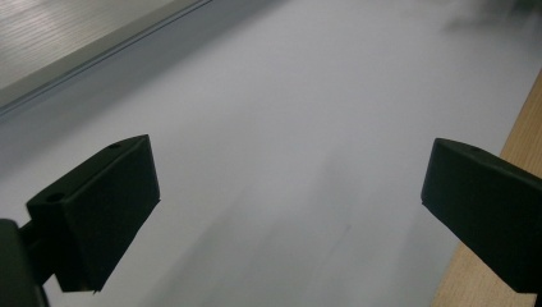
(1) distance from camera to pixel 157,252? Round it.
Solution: approx. 5 inches
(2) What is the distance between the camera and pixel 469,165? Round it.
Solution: approx. 3 inches
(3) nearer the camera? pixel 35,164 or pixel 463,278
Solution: pixel 463,278
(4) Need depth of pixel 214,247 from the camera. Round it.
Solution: approx. 5 inches
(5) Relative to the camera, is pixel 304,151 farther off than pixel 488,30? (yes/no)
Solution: no
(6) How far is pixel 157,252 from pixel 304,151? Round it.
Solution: approx. 4 inches
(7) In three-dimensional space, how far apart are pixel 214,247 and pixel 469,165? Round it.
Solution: approx. 4 inches
